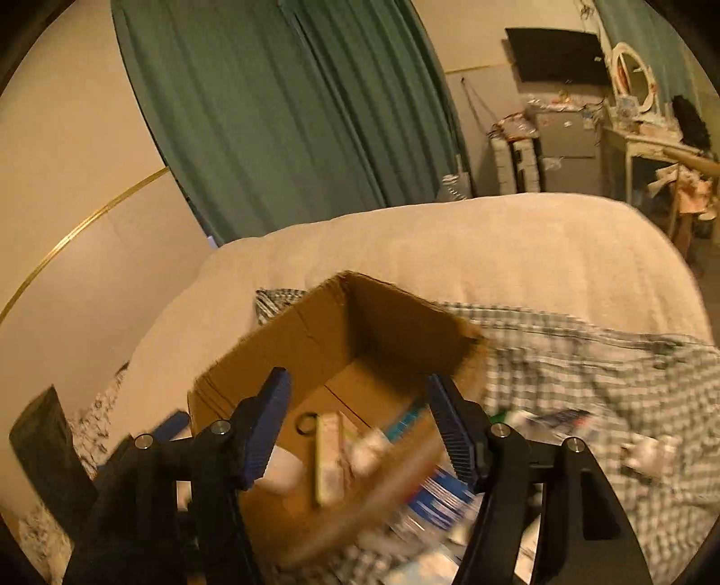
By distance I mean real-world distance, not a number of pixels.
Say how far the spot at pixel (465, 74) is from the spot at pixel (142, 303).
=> It comes to 2314 millimetres.
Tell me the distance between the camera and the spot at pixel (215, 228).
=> I'd estimate 1106 millimetres.
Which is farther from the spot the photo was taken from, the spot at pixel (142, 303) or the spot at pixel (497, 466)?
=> The farther one is the spot at pixel (142, 303).
